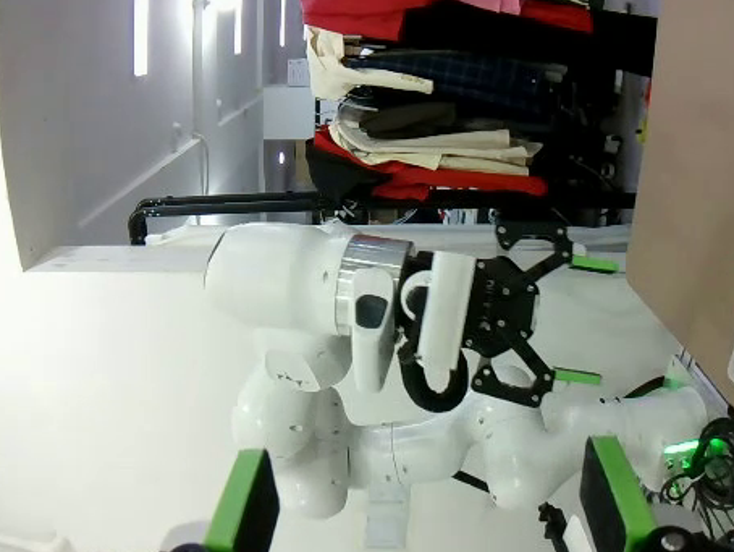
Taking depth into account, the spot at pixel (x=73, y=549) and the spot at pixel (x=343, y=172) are 8.0 feet apart.
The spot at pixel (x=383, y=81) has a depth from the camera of 5.9 feet.
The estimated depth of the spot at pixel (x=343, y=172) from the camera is 6.8 feet.
